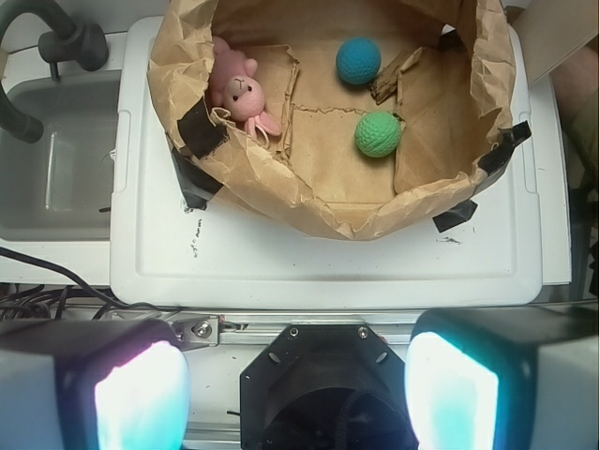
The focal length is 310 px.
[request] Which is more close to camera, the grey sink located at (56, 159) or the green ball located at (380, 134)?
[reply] The green ball.
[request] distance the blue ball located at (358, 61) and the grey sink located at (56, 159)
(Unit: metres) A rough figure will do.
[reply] Around 0.33 m.
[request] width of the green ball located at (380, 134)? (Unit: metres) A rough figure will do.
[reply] Around 0.04 m.
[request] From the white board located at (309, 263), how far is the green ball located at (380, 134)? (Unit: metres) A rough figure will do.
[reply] Around 0.13 m.
